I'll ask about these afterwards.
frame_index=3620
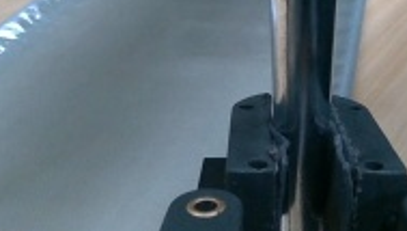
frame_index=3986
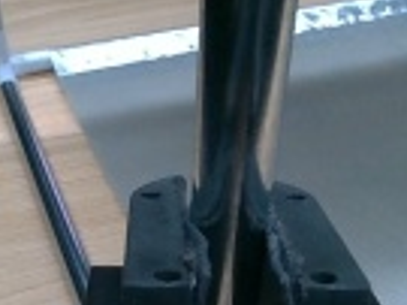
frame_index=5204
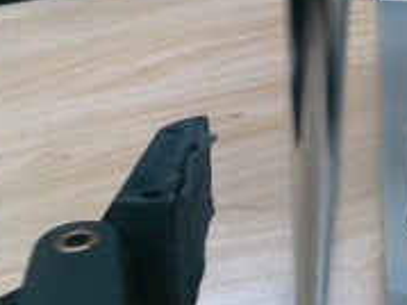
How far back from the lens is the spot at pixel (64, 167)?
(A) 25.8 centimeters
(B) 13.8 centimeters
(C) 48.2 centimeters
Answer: A
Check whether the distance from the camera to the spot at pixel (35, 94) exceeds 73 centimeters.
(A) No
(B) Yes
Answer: A
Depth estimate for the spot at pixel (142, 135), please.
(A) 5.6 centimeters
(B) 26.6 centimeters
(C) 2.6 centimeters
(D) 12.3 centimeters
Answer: B
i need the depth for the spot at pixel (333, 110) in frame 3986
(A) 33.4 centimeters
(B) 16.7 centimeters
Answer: A
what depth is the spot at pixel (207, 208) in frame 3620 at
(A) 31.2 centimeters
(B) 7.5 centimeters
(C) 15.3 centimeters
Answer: B
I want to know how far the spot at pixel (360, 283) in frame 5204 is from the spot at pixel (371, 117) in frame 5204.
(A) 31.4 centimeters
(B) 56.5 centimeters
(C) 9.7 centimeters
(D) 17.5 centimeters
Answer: C
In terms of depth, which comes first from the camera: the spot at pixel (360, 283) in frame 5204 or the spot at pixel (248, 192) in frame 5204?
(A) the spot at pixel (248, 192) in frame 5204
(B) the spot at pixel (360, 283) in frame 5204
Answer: B
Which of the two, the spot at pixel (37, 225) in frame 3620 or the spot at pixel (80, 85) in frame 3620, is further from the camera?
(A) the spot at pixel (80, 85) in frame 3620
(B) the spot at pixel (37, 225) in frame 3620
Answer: A
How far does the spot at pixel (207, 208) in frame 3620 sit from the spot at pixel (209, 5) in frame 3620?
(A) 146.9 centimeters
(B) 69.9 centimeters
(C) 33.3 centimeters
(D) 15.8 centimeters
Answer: C
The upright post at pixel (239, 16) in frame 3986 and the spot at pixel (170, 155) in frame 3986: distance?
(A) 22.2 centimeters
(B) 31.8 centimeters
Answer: A
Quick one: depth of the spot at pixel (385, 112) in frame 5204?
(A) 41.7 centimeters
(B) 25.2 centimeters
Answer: B
